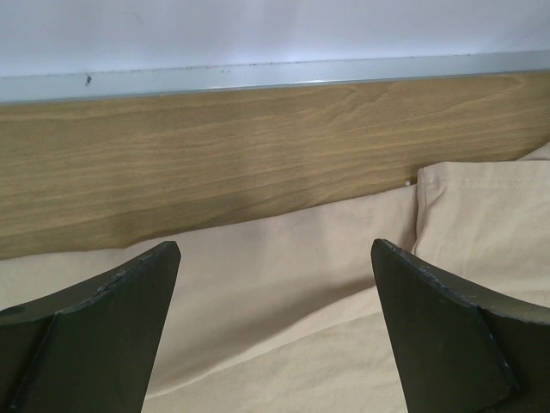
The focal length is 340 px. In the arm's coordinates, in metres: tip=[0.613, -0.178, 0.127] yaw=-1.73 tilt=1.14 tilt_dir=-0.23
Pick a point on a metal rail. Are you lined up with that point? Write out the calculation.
Metal rail: at (257, 76)
Where the gripper would land if lowered straight down: (256, 267)
Offset right in the image ≈ 0.000 m
Offset up in the image ≈ 0.171 m
Image right, in the arm's axes = (cos(yaw), sin(yaw)) = (cos(-1.73), sin(-1.73)) = (-0.159, -0.987)
Image up, in the arm's axes = (-sin(yaw), cos(yaw)) = (0.987, -0.159)
Move = offset right · image right + offset up · image up = 0.000 · (-0.159, -0.987) + 0.171 · (0.987, -0.159) = (0.169, -0.027) m
New position = tip + move = (0.613, -0.178) + (0.169, -0.027) = (0.782, -0.205) m
Length of the move = √(0.169² + (-0.027)²) = 0.171 m
Lined up (within 0.02 m)? 0.171 ≥ 0.02, so no
